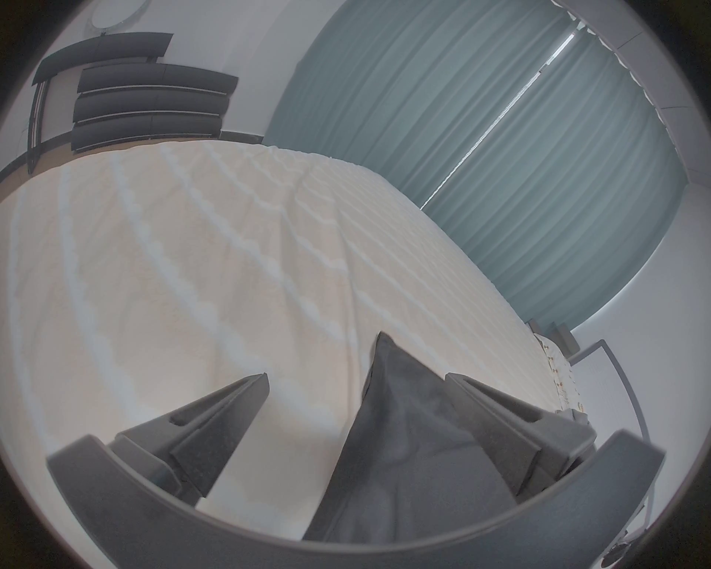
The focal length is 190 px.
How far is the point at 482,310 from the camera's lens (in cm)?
48.0

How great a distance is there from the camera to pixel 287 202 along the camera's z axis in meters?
0.26

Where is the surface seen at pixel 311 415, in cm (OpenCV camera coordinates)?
(-3.0, 9.1, 11.6)

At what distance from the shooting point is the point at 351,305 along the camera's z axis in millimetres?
207

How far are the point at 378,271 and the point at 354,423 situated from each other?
20.6cm

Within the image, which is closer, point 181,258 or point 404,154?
point 181,258

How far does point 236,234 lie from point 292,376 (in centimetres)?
15.0

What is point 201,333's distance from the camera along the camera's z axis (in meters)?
0.11

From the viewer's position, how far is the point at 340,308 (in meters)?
0.20

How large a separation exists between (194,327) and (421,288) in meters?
0.33

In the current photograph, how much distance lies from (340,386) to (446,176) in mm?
1449

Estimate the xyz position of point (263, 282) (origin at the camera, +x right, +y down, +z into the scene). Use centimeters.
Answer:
(-8.2, -0.3, 16.2)

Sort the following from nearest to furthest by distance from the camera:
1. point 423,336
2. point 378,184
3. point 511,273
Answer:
point 423,336 < point 378,184 < point 511,273

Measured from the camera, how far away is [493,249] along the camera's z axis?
1.19m

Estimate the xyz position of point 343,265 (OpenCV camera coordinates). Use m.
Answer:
(-0.014, -0.025, 0.246)

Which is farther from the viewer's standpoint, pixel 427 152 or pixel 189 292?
pixel 427 152

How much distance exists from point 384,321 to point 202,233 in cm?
21.6

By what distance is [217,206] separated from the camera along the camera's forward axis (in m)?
0.18

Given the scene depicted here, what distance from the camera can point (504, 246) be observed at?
1.15 m

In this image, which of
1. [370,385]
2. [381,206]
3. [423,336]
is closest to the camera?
[370,385]

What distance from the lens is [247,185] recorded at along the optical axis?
9.22 inches

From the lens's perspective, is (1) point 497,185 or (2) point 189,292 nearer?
(2) point 189,292

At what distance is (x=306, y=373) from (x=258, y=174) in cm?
30.6
